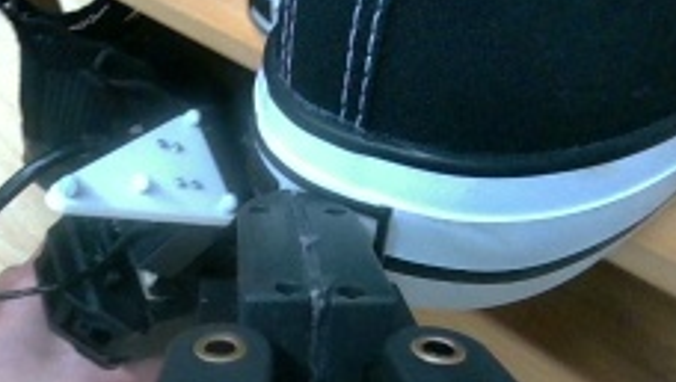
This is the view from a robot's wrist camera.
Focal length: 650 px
Could you estimate how far point 214,39 is from the camera? Measure in mm. Roughly is fine. about 203 mm
How far does point 277,250 lie from the point of view of this shot? Measure in mm. Roughly is fine. about 92 mm
Figure out whether point 158,140 or point 555,265 is nearer the camera. point 555,265
